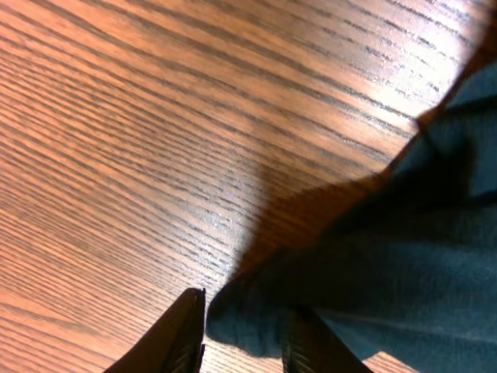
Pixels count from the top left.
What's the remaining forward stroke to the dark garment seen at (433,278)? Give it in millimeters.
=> 17
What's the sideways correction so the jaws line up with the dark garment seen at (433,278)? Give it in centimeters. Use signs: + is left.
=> -6.4
